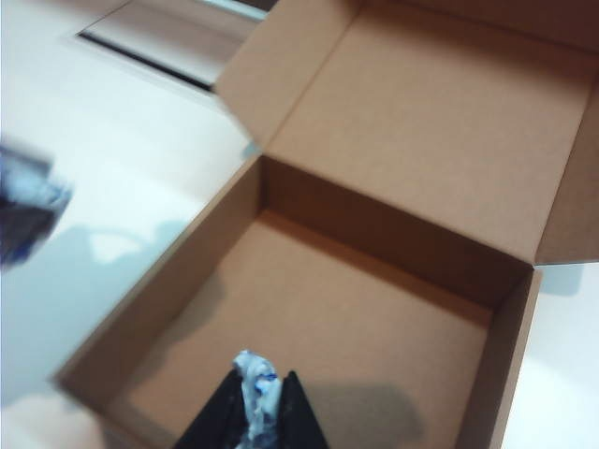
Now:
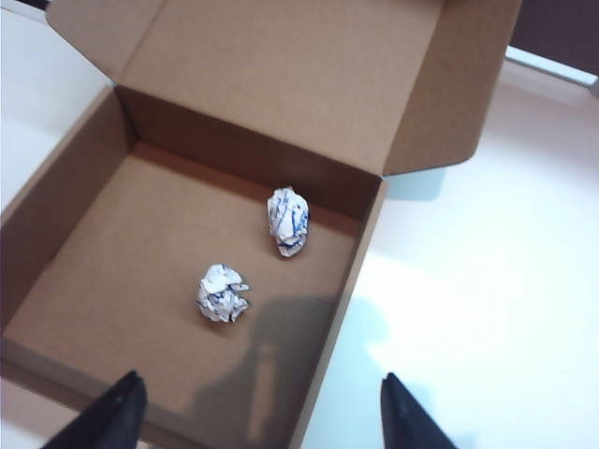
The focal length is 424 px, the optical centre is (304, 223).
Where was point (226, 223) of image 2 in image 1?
[348, 298]
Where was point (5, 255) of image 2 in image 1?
[142, 310]
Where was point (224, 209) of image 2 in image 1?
[345, 283]
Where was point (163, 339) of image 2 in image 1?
hidden
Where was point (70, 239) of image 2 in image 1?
[194, 300]
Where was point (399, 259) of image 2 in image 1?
[540, 359]
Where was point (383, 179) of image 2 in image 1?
[534, 267]
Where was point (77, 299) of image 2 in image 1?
[196, 363]
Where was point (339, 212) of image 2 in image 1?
[469, 299]
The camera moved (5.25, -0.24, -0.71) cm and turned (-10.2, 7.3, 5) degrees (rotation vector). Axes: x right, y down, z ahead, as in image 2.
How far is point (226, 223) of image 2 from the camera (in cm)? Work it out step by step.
In image 1: (348, 298)
Lens distortion: small
Without the rotation = (348, 298) rotated by (10.2, -7.3, -5) degrees = (296, 220)
Shift in x = 296 - 226 = 70 px
Pixels from centre = 296 - 304 = -8 px
Depth = (focal length * move right - pixels from centre * move ahead) / shift = (424 * 5.25 - (-8) * (-0.71)) / 70 = (2226 - 5.68) / 70 = 2220.32 / 70 = 31.7 cm
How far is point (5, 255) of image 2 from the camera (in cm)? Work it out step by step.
In image 1: (142, 310)
Lens distortion: small
Without the rotation = (142, 310) rotated by (10.2, -7.3, -5) degrees = (87, 253)
Shift in x = 87 - 5 = 82 px
Pixels from centre = 87 - 304 = -217 px
Depth = (focal length * move right - pixels from centre * move ahead) / shift = (424 * 5.25 - (-217) * (-0.71)) / 82 = (2226 - 154.07) / 82 = 2071.93 / 82 = 25.3 cm
